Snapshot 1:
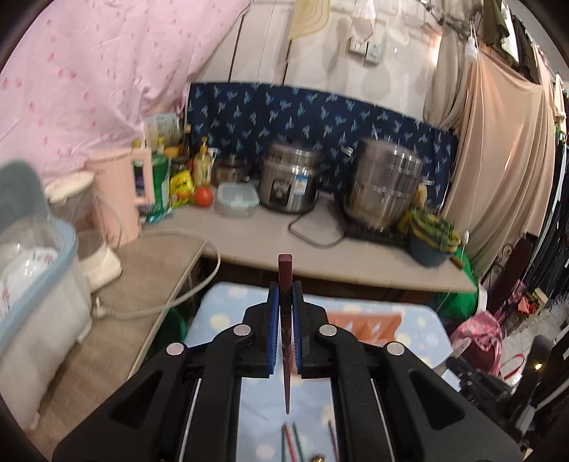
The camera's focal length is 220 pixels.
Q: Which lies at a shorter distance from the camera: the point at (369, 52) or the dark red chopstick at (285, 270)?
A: the dark red chopstick at (285, 270)
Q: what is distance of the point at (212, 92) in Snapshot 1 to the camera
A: approximately 34.5 inches
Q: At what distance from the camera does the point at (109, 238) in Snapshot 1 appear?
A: approximately 17.4 inches
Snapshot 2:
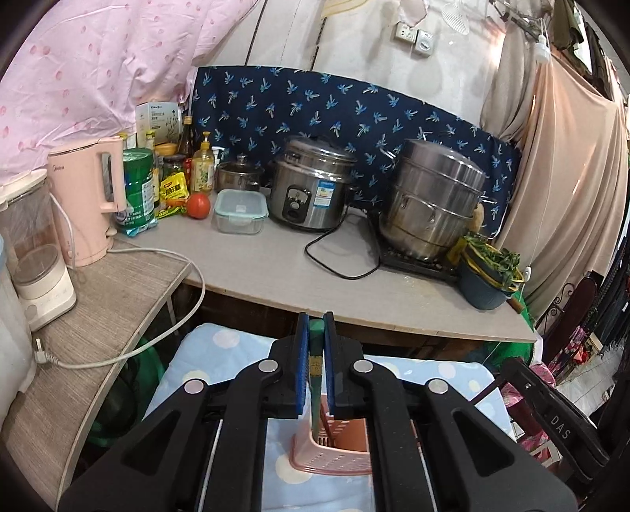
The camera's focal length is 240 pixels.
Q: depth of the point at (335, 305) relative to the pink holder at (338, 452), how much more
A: approximately 13.0 inches
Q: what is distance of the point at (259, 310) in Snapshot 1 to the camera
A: approximately 3.8 inches
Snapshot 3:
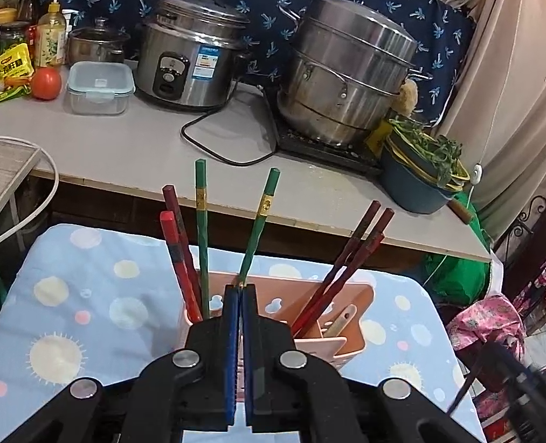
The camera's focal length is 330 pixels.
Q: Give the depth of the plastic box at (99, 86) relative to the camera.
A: approximately 22.0 inches
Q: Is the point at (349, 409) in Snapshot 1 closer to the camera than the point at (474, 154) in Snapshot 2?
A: yes
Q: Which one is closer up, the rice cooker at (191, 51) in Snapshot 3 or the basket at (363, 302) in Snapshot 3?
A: the basket
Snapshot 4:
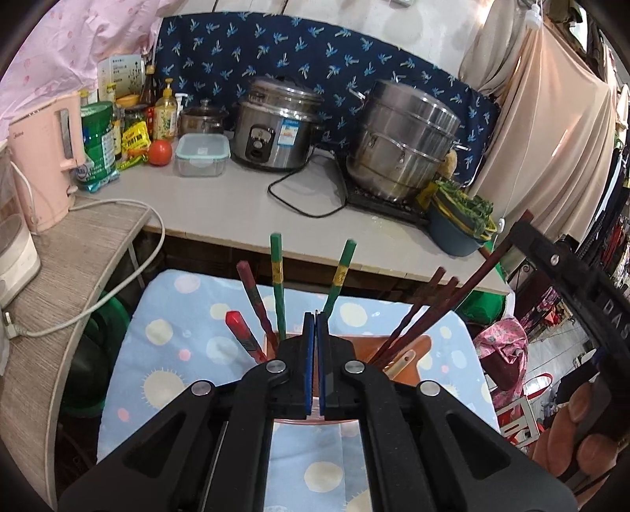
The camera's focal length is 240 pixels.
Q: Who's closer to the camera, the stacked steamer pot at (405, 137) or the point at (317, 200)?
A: the stacked steamer pot at (405, 137)
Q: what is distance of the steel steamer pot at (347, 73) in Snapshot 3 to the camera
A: approximately 24.6 inches
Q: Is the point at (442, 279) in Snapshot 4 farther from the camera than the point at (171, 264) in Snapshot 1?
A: yes
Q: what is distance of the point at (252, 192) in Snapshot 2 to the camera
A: approximately 29.1 inches
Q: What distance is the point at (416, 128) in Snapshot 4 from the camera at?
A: approximately 19.7 inches
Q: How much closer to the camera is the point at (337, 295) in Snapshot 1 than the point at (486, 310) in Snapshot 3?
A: 10.0 inches
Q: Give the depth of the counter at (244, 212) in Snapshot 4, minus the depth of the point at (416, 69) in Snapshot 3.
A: -17.1 inches
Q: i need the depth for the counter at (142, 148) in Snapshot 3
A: approximately 22.3 inches
